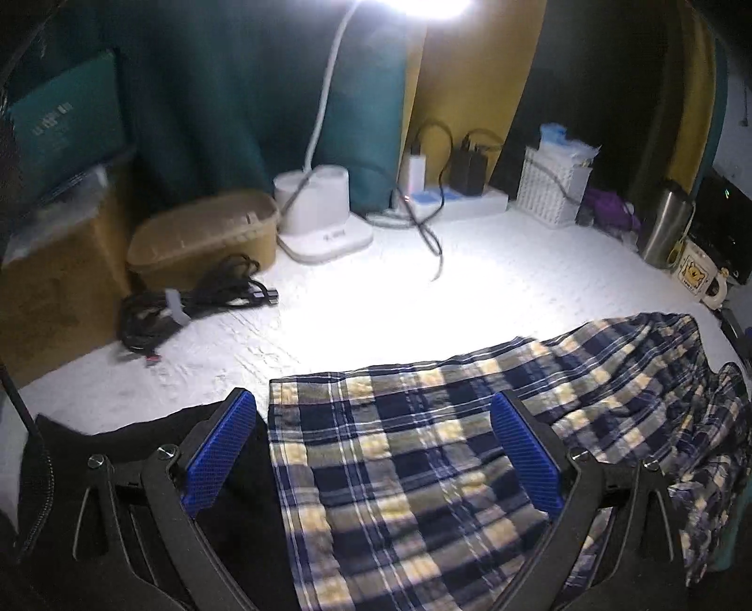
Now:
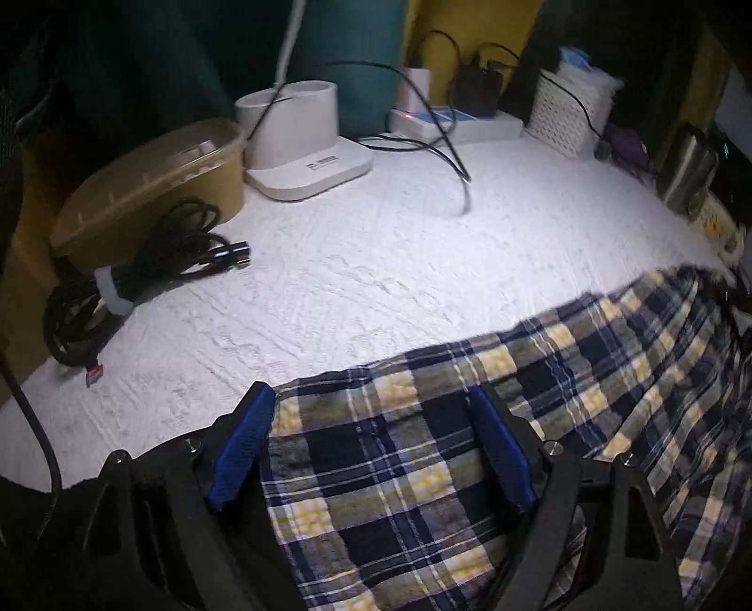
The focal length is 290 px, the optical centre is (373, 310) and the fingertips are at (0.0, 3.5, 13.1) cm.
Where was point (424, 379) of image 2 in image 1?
[378, 383]
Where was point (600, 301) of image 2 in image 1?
[530, 342]
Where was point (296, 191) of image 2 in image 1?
[314, 256]
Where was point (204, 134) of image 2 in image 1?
[249, 205]
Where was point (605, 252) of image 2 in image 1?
[557, 307]
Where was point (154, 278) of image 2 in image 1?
[207, 304]
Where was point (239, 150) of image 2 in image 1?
[275, 222]
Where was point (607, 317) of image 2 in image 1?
[534, 354]
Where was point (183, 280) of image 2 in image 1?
[229, 308]
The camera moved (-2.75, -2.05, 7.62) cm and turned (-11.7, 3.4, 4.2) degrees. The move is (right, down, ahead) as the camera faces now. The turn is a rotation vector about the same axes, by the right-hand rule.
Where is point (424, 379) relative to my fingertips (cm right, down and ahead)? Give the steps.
Match in image 1: (378, 383)
Lens distortion: small
With the camera's turn undone = (378, 383) rotated by (11.7, -3.4, -4.2) degrees = (364, 322)
Disparity in x = 364 − 424 = -60 px
Pixels from centre = 364 − 373 = -9 px
Depth = (focal length × move right − pixels from centre × move ahead) / disparity = (290 × (-2.75) − (-9) × 7.62) / (-60) = (-797.5 − (-68.58)) / (-60) = -728.92 / (-60) = 12.1 cm
Right of the camera = (x − centre x) × depth / focal length = (424 − 373) × 12.1 / 290 = 2.1 cm
Down from the camera = (y − centre y) × depth / focal length = (379 − 310) × 12.1 / 290 = 2.9 cm
Offset = (right, down, depth) − fingertips = (2.1, 2.9, 12.1) − (0.0, 3.5, 13.1) = (2.1, -0.6, -1.0) cm
Is that point where the fingertips would close? maybe
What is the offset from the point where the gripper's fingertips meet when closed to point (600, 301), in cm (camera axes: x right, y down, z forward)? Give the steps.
Match in image 1: (530, 342)
Lens distortion: too large to triangulate
Depth by eye ≈ 14.4 cm
Right of the camera ≈ 14.7 cm
Down from the camera ≈ -0.6 cm
Offset = (right, down, depth) − fingertips = (14.7, -0.6, 14.4) − (0.0, 3.5, 13.1) = (14.7, -4.1, 1.3) cm
Is that point where the fingertips would close? no
